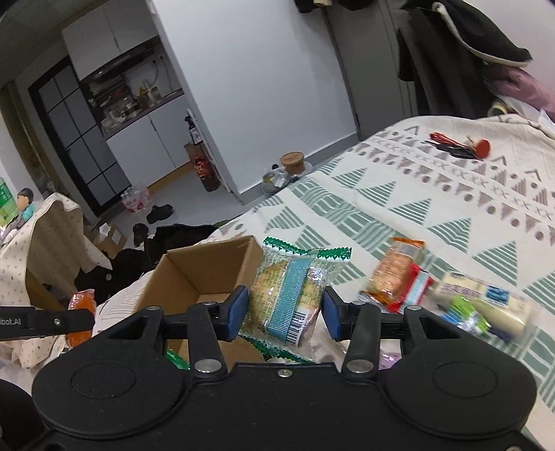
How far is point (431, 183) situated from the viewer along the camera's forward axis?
0.396m

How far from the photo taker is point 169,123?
84.68 inches

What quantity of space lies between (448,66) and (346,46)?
100.8cm

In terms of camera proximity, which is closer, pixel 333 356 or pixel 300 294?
pixel 300 294

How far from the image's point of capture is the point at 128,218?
2.082 metres

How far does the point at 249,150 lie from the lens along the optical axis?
1407 millimetres

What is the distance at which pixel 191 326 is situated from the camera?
7.6cm

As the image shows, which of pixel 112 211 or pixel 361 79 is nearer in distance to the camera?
pixel 361 79

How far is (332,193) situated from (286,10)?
1311mm

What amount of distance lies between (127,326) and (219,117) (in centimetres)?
136.4

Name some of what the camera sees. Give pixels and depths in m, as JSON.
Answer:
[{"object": "box", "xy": [194, 274], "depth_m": 0.359}, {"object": "orange packet", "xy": [394, 267], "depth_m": 0.282}, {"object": "white packet", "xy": [486, 301], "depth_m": 0.187}]

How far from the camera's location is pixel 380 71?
1159mm

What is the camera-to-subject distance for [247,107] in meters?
1.290

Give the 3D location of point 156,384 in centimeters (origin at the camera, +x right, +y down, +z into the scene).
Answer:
(-2.9, 3.5, 4.5)

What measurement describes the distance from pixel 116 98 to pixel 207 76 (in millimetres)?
1823

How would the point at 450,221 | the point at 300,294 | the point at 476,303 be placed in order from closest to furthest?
the point at 300,294, the point at 476,303, the point at 450,221

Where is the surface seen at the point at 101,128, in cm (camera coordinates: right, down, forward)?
(-188.2, -102.8, 202.8)

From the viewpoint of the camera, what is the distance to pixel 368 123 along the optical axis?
1.520 m
